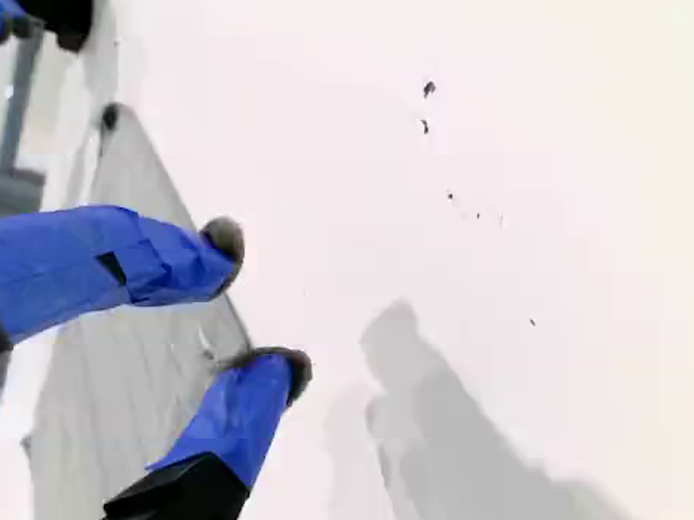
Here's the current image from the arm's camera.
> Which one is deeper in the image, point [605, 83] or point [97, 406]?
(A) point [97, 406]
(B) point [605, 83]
A
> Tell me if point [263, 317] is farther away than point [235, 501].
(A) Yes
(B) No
A
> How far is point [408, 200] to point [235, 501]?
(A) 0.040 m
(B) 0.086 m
B
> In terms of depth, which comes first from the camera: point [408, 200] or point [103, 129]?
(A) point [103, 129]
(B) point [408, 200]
B
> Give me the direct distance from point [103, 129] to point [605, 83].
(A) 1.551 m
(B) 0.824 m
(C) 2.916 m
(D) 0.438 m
D
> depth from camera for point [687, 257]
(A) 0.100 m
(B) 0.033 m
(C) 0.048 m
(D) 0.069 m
A
